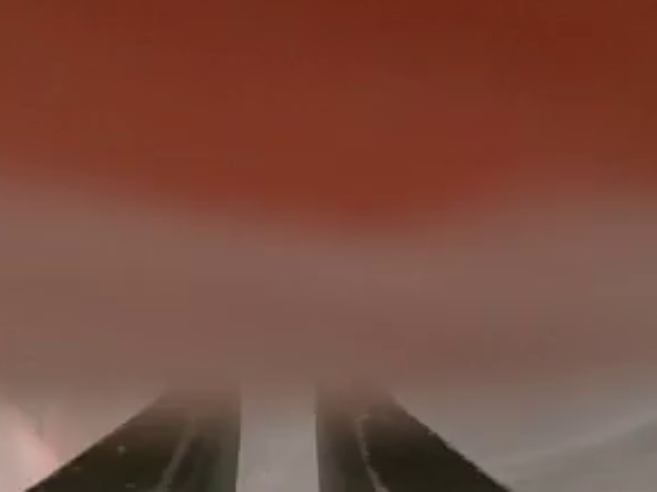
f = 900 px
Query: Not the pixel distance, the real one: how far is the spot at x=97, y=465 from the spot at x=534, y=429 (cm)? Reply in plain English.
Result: The straight-line distance between the spot at x=97, y=465 and the spot at x=534, y=429 is 14.5 cm.
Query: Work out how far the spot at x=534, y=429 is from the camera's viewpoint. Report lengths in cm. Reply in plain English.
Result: The camera is separated from the spot at x=534, y=429 by 21.4 cm.
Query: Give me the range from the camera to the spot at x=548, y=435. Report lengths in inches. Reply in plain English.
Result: From the viewpoint of this photo, the spot at x=548, y=435 is 8.5 in away.
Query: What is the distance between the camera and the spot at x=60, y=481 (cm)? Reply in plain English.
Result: The depth of the spot at x=60, y=481 is 8.6 cm.
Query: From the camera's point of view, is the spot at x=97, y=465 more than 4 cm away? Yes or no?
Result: Yes
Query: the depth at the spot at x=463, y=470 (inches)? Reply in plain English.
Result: From the viewpoint of this photo, the spot at x=463, y=470 is 3.6 in away.
